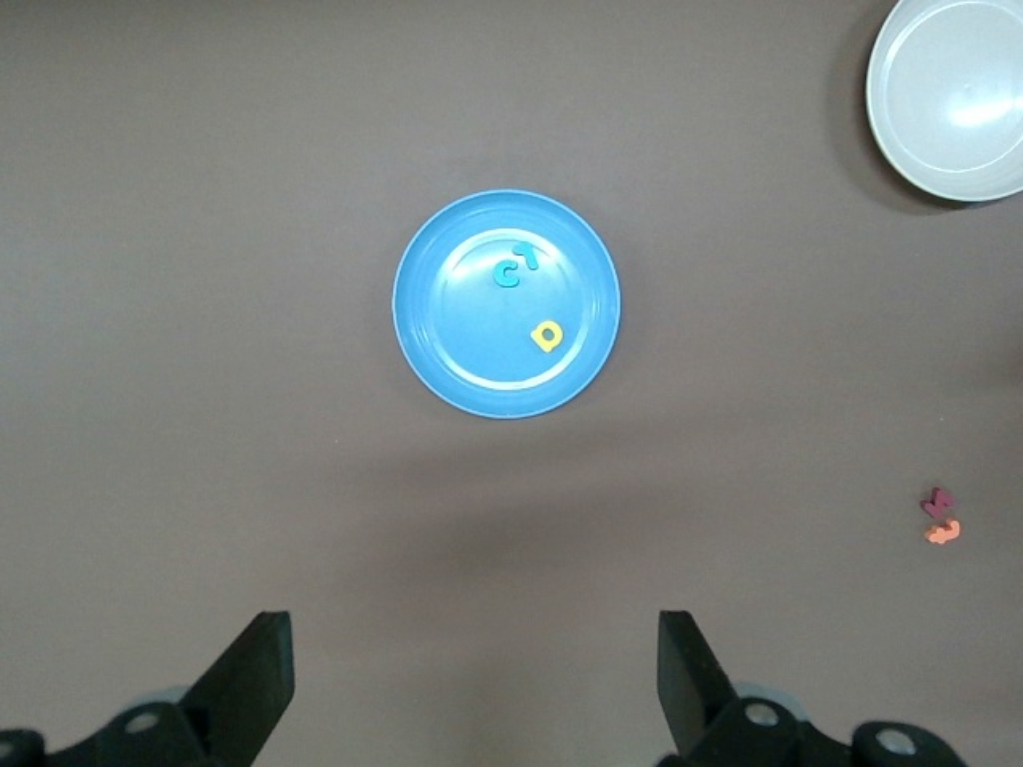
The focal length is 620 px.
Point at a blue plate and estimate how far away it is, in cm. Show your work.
Location: (505, 283)
Opposite edges: (506, 190), (506, 417)
Apparent span = 417 - 190 = 227 px
Physical span ≈ 19.7 cm
Distance from the camera = focal length * physical span / apparent span = 620 * 19.7 / 227 = 53.8 cm
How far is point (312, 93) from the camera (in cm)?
53.4
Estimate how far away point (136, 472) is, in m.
0.580
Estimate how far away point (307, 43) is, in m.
0.528
